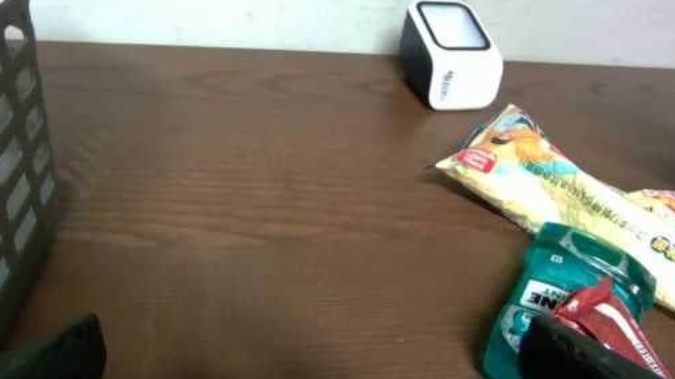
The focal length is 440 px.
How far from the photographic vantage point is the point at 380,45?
1.957 ft

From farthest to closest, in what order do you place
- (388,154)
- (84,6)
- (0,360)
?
(84,6), (388,154), (0,360)

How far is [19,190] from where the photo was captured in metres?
0.211

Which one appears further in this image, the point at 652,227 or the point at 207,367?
the point at 652,227

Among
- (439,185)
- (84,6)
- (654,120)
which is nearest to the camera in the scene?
(439,185)

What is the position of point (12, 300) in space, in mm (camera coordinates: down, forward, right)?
(58, 218, -171)

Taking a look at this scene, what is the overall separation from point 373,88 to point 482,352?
338 millimetres

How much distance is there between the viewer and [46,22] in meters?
0.498

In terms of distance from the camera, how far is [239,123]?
42.3 cm

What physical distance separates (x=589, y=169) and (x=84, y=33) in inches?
23.18

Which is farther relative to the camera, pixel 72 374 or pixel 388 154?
pixel 388 154

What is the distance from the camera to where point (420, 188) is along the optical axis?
38.4 cm

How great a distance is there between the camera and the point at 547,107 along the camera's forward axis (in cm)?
54.4

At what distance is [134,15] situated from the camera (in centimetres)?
51.2

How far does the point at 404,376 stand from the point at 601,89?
54.1cm

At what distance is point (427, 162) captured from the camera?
416 millimetres

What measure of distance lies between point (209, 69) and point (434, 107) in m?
0.261

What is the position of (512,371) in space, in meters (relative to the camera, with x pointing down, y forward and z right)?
(0.094, 0.233, 0.090)

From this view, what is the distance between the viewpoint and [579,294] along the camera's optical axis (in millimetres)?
230

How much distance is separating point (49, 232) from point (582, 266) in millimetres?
337

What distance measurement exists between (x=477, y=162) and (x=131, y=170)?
0.279 metres

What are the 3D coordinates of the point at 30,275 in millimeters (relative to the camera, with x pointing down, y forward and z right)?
(51, 246, -181)

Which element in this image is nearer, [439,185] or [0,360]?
[0,360]
